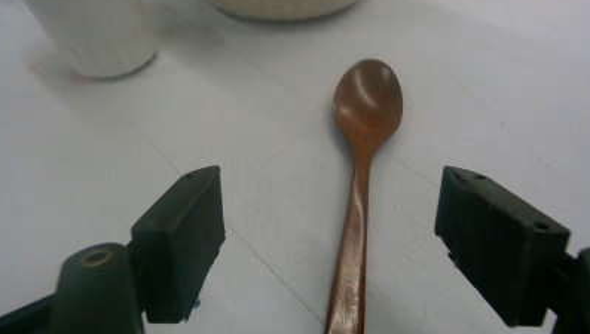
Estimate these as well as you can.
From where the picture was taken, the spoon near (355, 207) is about 16.0 centimetres away.
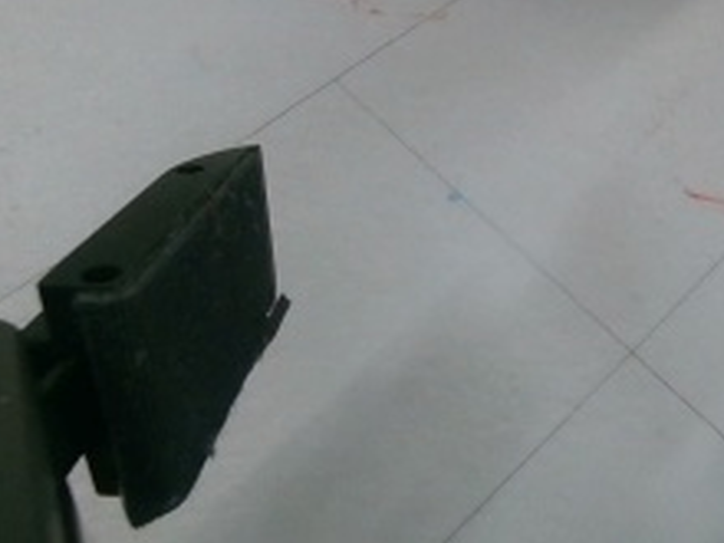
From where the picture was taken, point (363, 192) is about 15.6 centimetres away.
